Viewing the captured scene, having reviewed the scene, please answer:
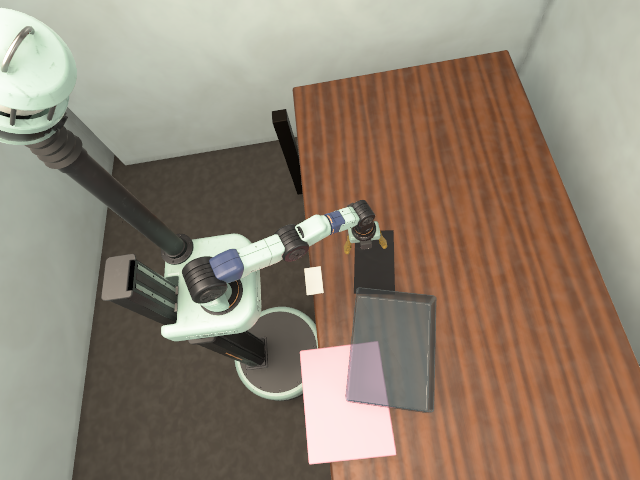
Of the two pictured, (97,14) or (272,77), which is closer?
(97,14)

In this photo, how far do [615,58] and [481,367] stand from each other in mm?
1280

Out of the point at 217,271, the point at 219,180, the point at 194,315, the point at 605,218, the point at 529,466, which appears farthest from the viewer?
the point at 219,180

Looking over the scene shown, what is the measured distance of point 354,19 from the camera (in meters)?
1.892

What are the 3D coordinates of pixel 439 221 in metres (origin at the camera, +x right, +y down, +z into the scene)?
(0.431, -0.067, 1.455)

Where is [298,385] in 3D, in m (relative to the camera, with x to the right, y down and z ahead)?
(-0.096, 0.651, 1.805)

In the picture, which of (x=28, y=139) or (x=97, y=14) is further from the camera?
(x=97, y=14)

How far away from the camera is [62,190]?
218.6 centimetres

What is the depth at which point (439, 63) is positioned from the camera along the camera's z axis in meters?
1.751

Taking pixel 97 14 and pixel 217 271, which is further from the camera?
pixel 97 14

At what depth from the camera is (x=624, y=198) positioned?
1593 millimetres

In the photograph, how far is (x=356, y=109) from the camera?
1.706 metres

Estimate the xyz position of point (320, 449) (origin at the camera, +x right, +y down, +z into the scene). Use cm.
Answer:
(0.1, 62.3, 119.9)

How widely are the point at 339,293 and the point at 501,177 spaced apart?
74.1 centimetres

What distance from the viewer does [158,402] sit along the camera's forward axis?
80.66 inches

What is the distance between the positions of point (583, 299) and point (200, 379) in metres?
1.732

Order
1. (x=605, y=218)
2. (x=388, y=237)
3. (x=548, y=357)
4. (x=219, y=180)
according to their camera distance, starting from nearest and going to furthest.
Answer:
(x=548, y=357)
(x=388, y=237)
(x=605, y=218)
(x=219, y=180)

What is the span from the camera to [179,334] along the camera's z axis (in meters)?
1.008

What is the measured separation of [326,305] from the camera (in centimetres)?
138.3

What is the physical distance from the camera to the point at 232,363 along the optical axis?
2081mm

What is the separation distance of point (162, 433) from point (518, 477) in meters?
1.612

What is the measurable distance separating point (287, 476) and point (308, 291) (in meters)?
1.008

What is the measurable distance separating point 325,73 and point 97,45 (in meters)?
1.103
